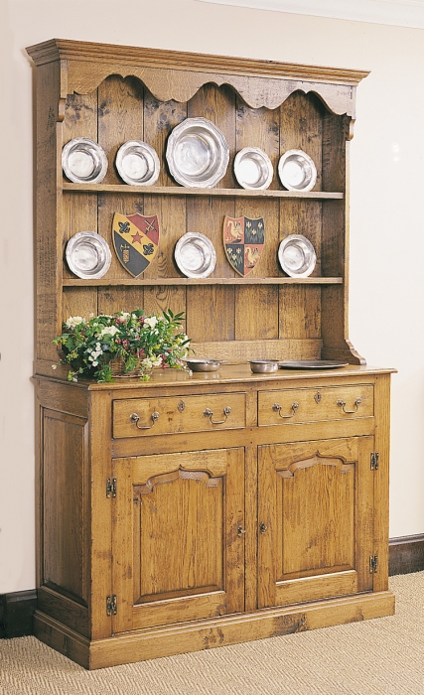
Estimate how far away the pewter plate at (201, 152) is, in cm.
393.2
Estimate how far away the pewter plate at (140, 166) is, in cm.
379.7
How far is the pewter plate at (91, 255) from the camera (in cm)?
373.0
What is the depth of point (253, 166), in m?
4.04
